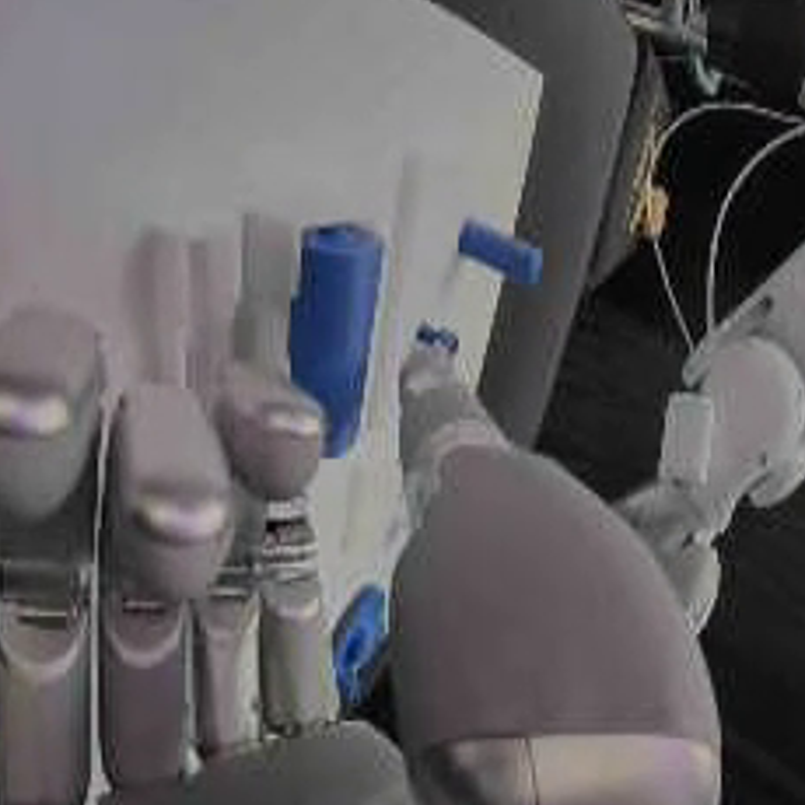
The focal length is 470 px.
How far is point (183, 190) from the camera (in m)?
0.114
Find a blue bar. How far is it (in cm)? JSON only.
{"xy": [519, 264], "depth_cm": 21.3}
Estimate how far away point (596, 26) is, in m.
0.317
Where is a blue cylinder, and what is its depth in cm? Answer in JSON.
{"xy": [330, 327], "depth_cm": 13.9}
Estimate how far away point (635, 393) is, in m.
1.672
